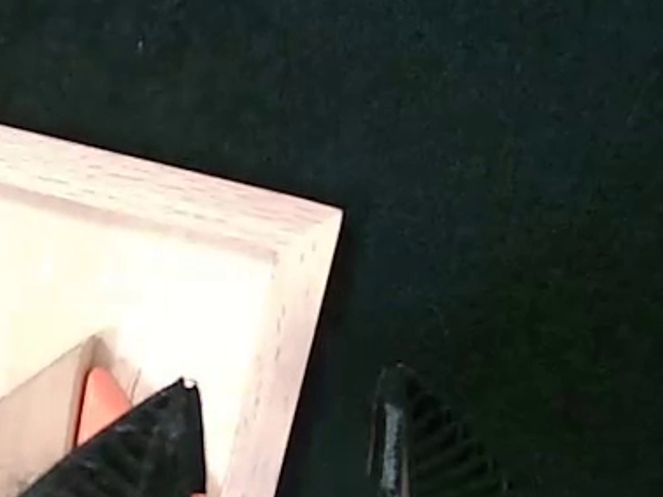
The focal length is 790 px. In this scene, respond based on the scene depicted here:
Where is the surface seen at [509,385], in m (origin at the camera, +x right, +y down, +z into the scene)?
(0.034, 0.026, 0.155)

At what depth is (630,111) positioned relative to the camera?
154 mm

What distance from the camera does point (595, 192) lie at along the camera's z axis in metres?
0.154

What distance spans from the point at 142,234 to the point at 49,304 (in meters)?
0.023

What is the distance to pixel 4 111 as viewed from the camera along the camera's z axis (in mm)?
149

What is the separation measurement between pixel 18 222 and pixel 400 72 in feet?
0.253

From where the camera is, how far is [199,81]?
150 millimetres

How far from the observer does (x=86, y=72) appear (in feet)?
0.489

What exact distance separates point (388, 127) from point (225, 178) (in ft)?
0.105

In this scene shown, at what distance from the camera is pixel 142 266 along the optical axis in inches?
5.89

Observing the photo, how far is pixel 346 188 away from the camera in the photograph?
152 mm

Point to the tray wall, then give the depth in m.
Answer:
(304, 267), 0.146 m

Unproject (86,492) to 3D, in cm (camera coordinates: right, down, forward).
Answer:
(-3.1, 3.1, 9.8)

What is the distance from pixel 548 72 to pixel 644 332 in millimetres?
52

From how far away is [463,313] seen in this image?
0.154 metres
